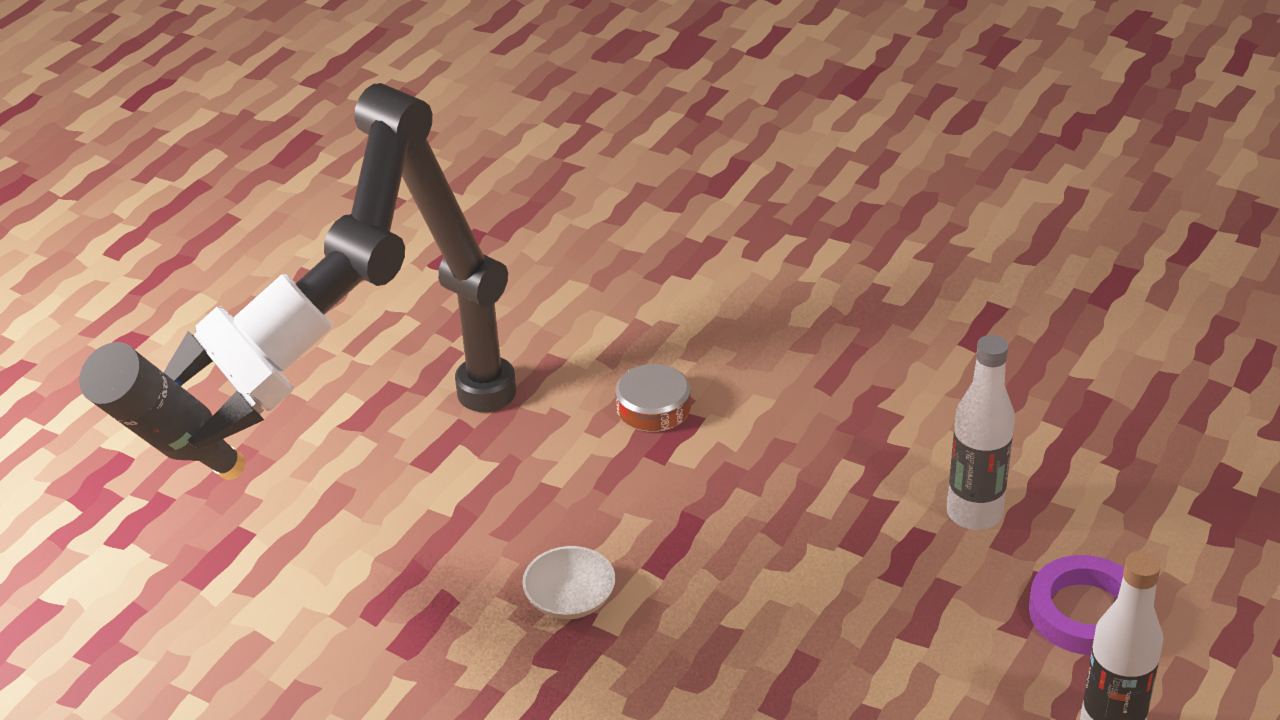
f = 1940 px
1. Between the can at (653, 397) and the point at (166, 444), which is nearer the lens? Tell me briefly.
Going with the point at (166, 444).
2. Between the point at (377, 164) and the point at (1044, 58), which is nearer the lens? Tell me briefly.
Going with the point at (377, 164).
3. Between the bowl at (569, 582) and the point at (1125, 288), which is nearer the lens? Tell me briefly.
Going with the bowl at (569, 582).
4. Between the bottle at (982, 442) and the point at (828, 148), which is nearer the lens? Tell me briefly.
Going with the bottle at (982, 442).
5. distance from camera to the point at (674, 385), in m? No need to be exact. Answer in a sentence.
The depth is 2.2 m.
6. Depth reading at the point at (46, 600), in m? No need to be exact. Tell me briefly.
About 2.0 m from the camera.
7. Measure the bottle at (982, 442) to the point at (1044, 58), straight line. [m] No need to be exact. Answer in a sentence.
They're about 1.0 m apart.
